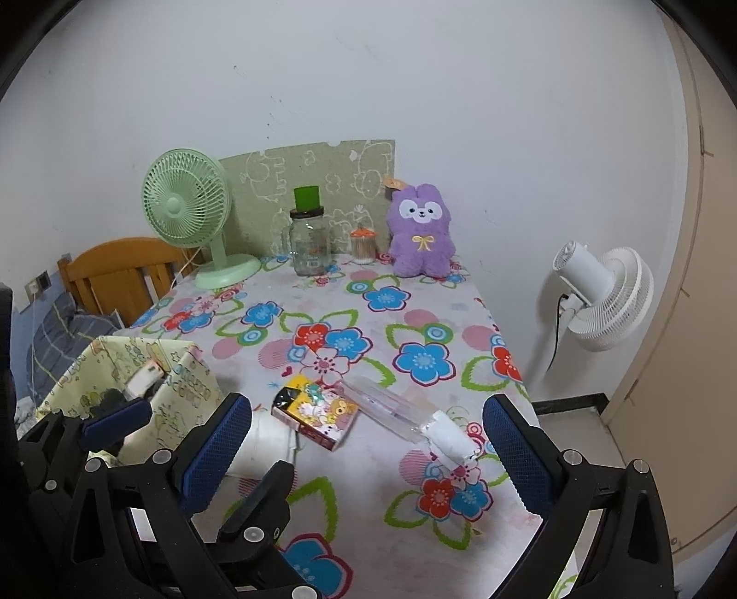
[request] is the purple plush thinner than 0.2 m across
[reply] Yes
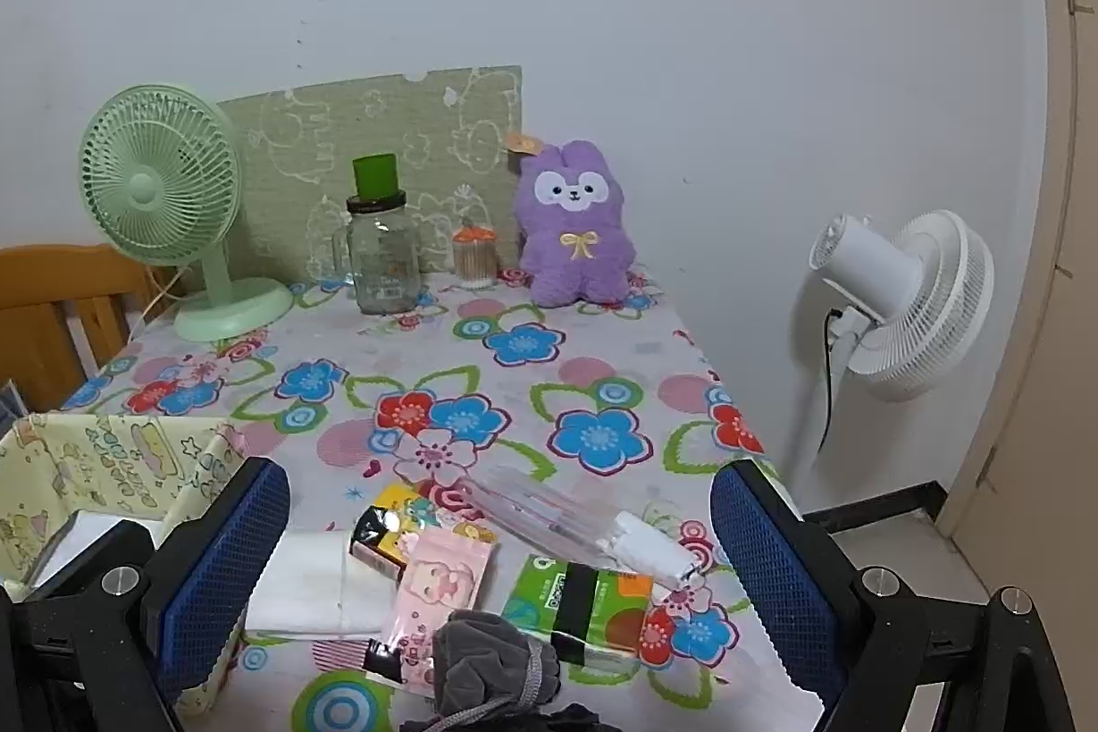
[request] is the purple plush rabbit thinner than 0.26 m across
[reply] Yes
